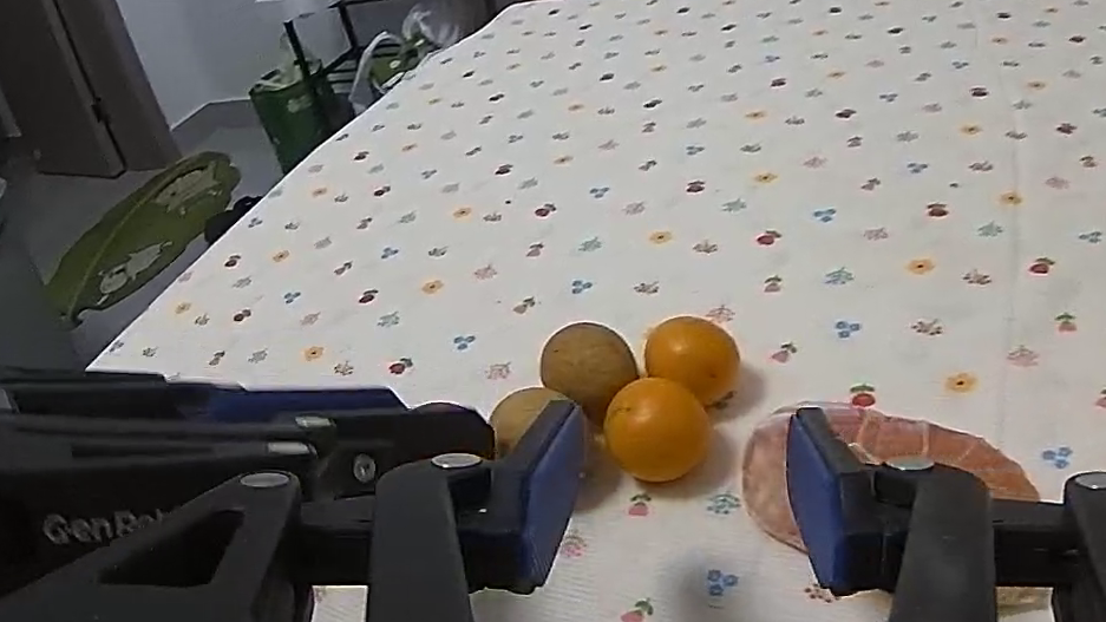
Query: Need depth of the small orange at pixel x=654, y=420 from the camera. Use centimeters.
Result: 20.3 centimeters.
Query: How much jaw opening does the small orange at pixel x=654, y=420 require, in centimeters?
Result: 2.4 centimeters.
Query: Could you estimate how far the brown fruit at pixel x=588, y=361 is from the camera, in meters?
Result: 0.223 meters.
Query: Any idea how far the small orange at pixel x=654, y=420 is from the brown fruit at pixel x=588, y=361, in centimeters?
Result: 2.9 centimeters.
